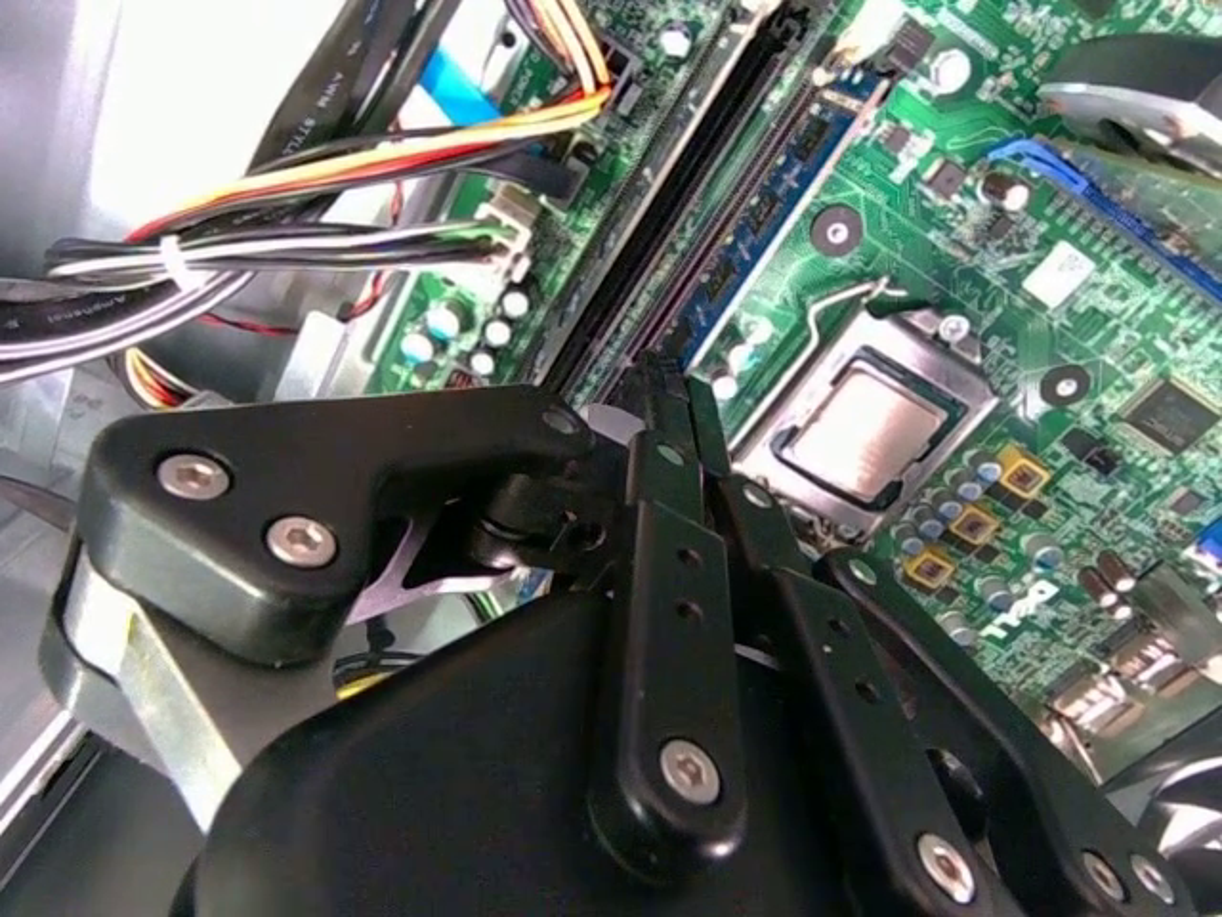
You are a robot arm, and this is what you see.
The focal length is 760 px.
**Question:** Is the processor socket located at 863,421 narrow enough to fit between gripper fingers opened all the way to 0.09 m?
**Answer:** yes

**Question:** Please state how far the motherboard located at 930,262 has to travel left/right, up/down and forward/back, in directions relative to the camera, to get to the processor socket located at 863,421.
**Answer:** left by 0.011 m, then down by 0.037 m, then forward by 0.016 m

